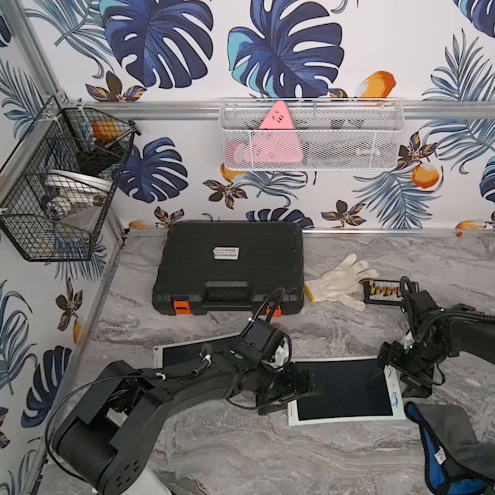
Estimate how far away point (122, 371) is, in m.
0.49
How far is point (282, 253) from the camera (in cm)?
109.4
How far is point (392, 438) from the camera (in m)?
0.87
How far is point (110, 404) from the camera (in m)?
0.51
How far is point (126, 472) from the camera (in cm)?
46.1
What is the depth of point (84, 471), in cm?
46.0
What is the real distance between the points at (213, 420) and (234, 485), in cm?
13.9
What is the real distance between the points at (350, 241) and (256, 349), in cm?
59.8
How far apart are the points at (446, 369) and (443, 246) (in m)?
0.41
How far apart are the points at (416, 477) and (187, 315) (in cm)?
63.8
